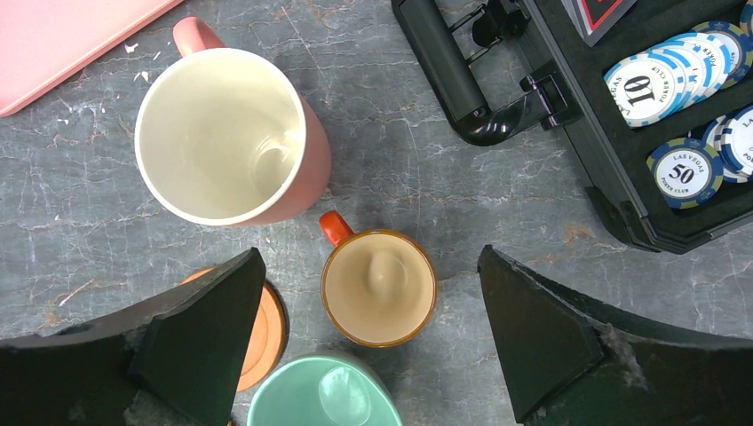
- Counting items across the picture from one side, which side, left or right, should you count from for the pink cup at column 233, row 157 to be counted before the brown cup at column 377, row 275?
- left
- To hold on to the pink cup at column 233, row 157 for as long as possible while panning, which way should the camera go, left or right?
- left
